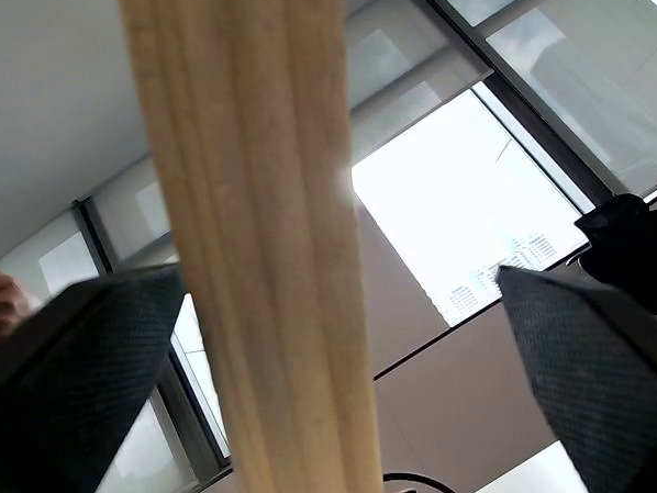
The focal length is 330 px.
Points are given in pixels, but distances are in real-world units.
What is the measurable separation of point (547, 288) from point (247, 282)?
0.206 ft

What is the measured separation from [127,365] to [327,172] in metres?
0.056

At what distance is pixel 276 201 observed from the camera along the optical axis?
0.066 meters

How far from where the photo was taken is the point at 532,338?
75 mm

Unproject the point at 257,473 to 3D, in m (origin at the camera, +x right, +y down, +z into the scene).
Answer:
(-0.018, 0.056, 0.080)

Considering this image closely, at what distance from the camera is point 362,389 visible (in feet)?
0.255

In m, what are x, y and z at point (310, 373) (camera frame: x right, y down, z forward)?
(-0.004, 0.029, 0.074)

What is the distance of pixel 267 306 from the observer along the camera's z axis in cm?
7.1

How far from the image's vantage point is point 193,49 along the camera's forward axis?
0.061m

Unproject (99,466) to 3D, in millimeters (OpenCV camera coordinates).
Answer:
(-43, 41, 61)

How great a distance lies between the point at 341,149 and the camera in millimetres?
66

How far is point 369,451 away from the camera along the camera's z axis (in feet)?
0.270

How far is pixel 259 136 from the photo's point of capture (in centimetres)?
6.4

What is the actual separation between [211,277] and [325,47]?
4.9 centimetres

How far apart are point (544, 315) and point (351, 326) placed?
41mm

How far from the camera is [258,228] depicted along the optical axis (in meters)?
0.068

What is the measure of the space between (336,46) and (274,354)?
0.062 metres
